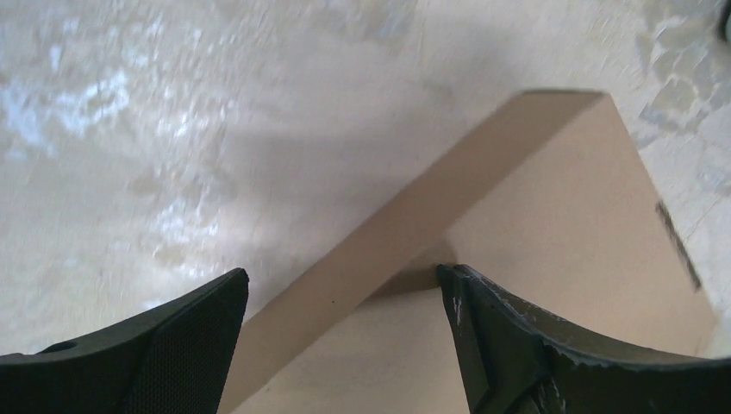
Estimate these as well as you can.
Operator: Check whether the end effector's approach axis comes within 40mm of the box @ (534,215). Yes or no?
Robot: no
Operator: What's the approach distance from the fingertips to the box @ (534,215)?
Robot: 19mm
